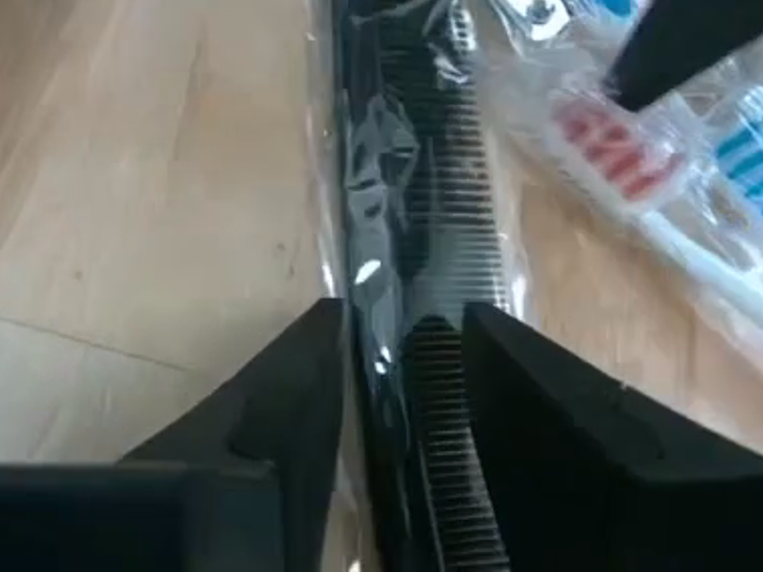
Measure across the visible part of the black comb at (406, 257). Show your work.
Physical size ~ 2.2 cm
Opposite edges: (348, 261), (497, 251)
Size in pixels = sqrt((497 - 348)**2 + (261 - 251)**2) = 149 px
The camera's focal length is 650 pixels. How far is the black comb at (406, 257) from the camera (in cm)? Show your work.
Depth = focal length * physical size / size in pixels = 650 * 2.2 / 149 = 9.6 cm
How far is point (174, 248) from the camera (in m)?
0.081
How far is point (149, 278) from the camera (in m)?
0.080
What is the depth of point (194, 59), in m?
0.090
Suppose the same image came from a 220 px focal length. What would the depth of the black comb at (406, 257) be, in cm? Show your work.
Depth = focal length * physical size / size in pixels = 220 * 2.2 / 149 = 3.2 cm
